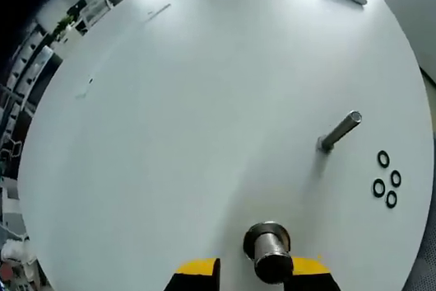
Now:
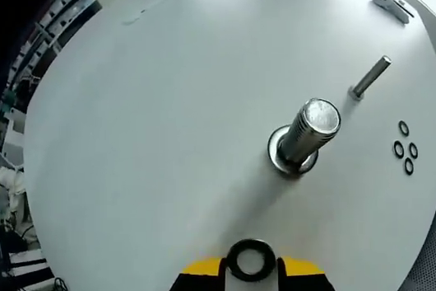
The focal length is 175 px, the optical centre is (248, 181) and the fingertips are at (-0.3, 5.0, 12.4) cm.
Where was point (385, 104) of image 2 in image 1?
[359, 140]
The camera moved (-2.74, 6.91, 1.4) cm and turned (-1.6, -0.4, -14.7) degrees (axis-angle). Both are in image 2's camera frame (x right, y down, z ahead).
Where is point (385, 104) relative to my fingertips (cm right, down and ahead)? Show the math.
Same point in image 1: (359, 140)
Lens distortion: too large to triangulate
Depth ≈ 13.8 cm
Right of the camera ≈ 15.5 cm
Down from the camera ≈ -8.7 cm
From the fingertips = (right, down, depth) - fingertips = (15.5, -8.7, 13.8) - (-0.3, 5.0, 12.4) = (15.8, -13.7, 1.4) cm
Between the fingers? no
